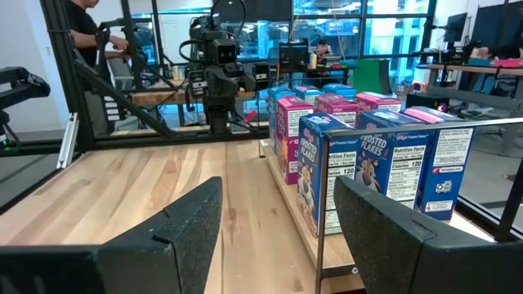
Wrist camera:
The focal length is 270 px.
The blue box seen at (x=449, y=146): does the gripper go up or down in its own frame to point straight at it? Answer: Down.
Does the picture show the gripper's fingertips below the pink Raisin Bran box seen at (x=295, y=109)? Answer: Yes.
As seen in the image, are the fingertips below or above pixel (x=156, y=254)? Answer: Above.
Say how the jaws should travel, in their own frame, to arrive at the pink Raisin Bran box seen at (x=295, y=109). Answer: 4.0 cm right, 3.0 cm down and 27.7 cm forward.
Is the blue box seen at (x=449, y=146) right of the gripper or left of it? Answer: Right.
